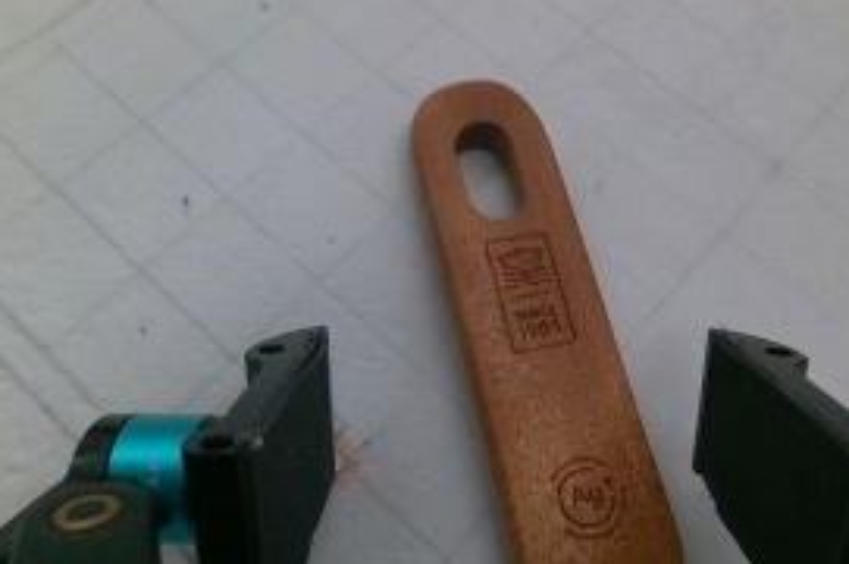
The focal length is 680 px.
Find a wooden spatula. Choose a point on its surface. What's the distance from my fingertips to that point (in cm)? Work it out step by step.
Where the fingertips would meet: pixel (509, 389), depth: about 11.4 cm
Wooden spatula: pixel (556, 424), depth: about 10.4 cm
Forward = object depth - fingertip depth = 10.4 - 11.4 = -1.0 cm
Right of the fingertips: about 0.6 cm
Down from the fingertips: about 0.5 cm
Total distance = sqrt(forward^2 + right^2 + down^2) = sqrt((-1.0)^2 + 0.6^2 + 0.5^2) = 1.3 cm
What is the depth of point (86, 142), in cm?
12.5
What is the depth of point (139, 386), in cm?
11.0
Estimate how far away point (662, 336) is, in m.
0.120
